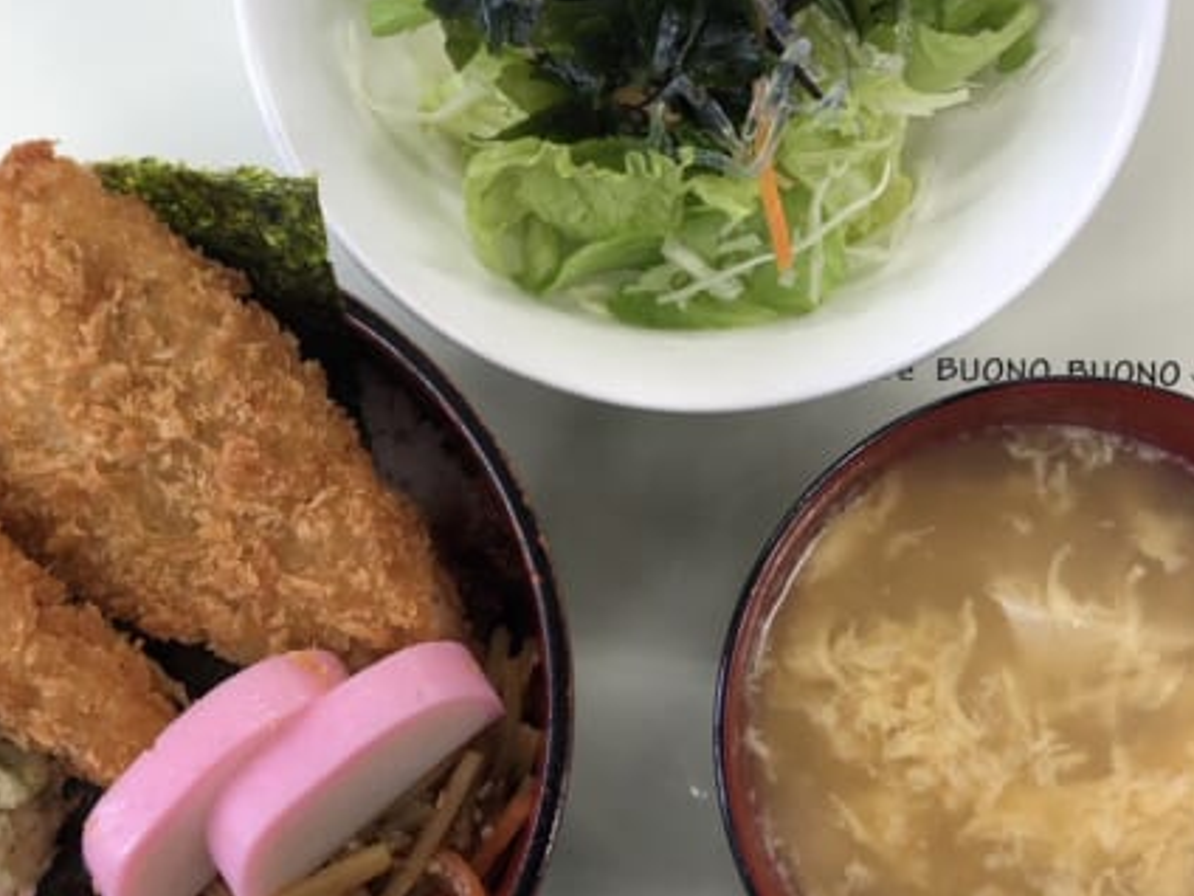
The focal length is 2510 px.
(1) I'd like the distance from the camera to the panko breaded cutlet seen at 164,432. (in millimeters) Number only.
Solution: 384
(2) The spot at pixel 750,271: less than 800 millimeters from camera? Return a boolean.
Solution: true
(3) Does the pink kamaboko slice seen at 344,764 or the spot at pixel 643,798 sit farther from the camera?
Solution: spot at pixel 643,798
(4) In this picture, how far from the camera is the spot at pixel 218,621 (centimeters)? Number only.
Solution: 39.1
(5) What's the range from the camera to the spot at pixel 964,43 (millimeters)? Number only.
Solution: 409
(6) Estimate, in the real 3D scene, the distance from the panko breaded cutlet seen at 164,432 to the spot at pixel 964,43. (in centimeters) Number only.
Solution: 14.4
